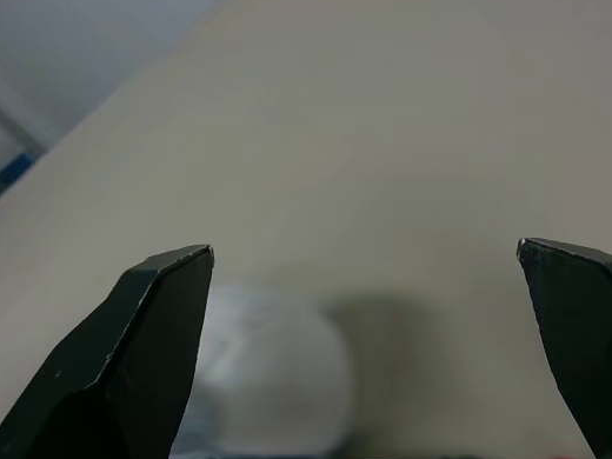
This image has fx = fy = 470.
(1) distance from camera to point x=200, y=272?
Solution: 3.8 in
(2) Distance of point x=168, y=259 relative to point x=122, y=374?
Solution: 1.1 in
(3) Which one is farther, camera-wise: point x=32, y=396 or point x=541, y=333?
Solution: Point x=541, y=333
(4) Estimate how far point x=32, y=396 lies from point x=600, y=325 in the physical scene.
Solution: 3.3 in
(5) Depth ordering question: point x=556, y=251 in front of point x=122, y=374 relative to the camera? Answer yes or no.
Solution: No
